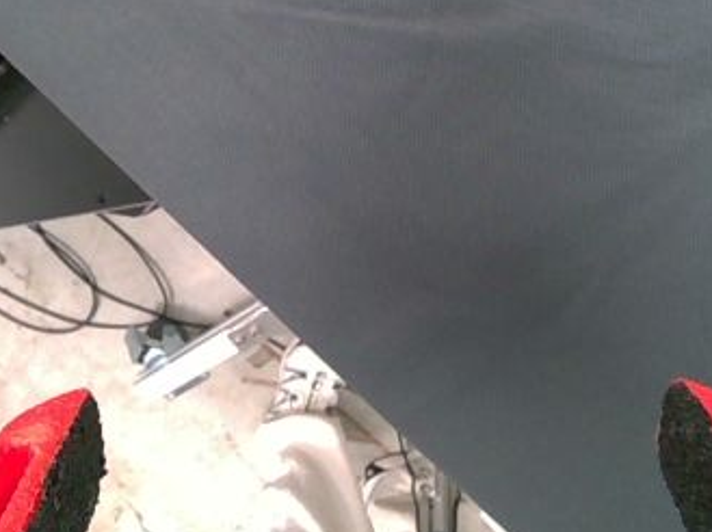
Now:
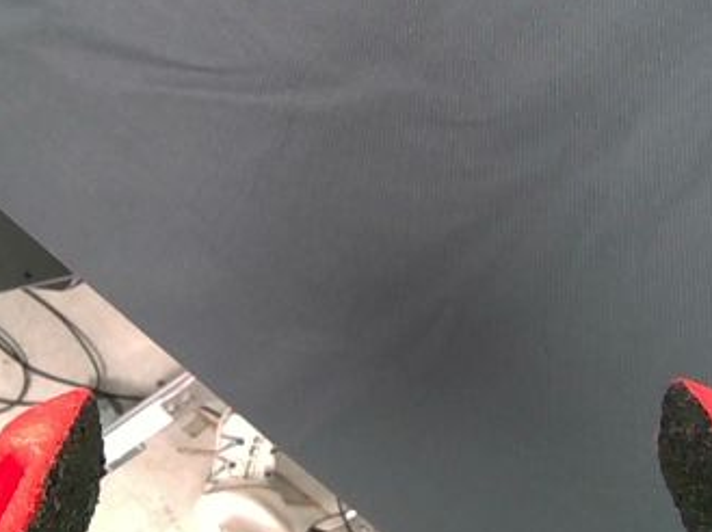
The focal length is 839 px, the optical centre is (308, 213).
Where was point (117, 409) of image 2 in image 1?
[184, 336]
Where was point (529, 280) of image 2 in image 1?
[691, 250]
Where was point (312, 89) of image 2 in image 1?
[459, 16]
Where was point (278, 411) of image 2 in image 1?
[386, 376]
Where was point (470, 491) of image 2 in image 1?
[593, 478]
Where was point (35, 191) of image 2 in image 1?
[131, 120]
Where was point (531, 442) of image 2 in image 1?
hidden
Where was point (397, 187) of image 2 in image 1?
[547, 135]
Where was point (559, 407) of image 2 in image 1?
hidden
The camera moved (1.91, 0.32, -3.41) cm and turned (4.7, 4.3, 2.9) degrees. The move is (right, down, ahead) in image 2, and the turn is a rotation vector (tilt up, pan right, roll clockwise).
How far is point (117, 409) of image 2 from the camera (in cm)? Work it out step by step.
Match in image 1: (184, 336)
Lens distortion: small
Corrected for the turn = (184, 336) rotated by (-4.7, -4.3, -2.9) degrees = (125, 418)
Shift in y = 418 − 409 = 9 px, too small to triangulate
Depth ≈ 137.1 cm
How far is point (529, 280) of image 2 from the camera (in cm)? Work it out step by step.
Match in image 1: (691, 250)
Lens distortion: small
Corrected for the turn = (691, 250) rotated by (-4.7, -4.3, -2.9) degrees = (622, 300)
Shift in x = 622 − 529 = 93 px
Pixels from centre = 622 − 308 = 314 px
Depth = (focal length × move right − pixels from centre × move ahead) / shift = (839 × 1.91 − 314 × (-3.41)) / 93 = (1602.49 − (-1070.74)) / 93 = 2673.23 / 93 = 28.7 cm
